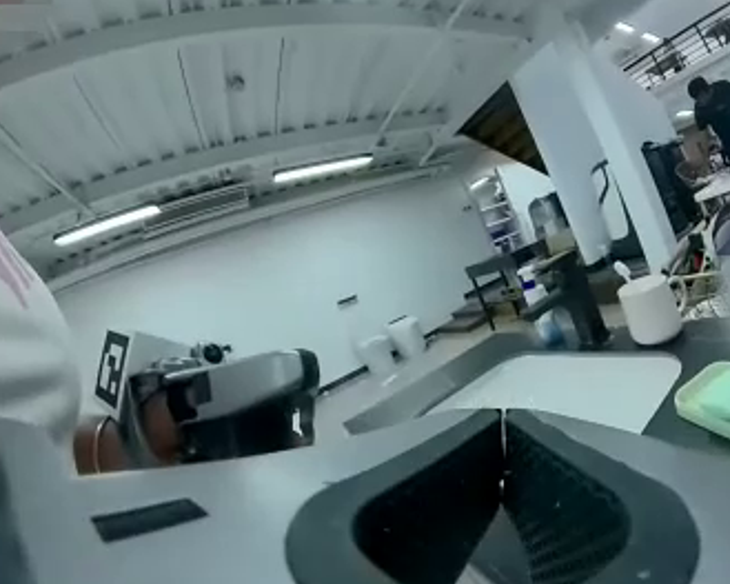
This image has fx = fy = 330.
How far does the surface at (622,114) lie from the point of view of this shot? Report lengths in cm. 185.9 centimeters
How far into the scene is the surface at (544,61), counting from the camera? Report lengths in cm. 252.2 centimeters
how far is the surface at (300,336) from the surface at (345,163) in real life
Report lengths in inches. 94.0 inches
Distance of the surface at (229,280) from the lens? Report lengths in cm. 475.3 centimeters
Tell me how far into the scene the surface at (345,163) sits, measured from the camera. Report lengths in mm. 3895 millimeters
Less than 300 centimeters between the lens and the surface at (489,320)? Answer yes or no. no
